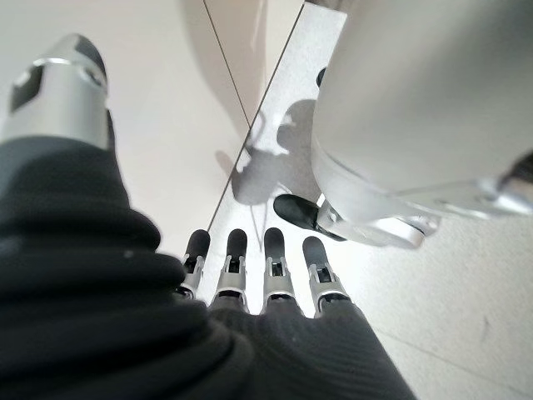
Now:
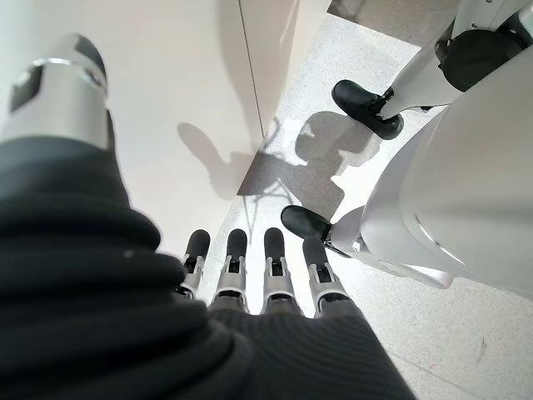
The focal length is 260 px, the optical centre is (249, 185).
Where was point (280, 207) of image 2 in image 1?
[271, 197]
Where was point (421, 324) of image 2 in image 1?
[421, 306]
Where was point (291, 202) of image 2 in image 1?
[282, 191]
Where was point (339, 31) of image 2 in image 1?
[320, 20]
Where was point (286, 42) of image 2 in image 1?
[260, 26]
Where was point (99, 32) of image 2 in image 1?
out of view
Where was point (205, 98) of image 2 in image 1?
[171, 74]
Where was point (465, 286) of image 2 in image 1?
[462, 264]
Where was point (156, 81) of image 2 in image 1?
[109, 46]
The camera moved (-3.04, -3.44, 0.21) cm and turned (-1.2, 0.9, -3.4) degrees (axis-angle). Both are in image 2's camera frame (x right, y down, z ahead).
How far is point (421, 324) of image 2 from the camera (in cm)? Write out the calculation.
Match in image 1: (421, 306)
Lens distortion: too large to triangulate
Depth by eye ≈ 58.7 cm
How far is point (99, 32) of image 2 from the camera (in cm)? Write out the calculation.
Match in image 1: out of view, so can't triangulate
Depth by eye ≈ 12.7 cm
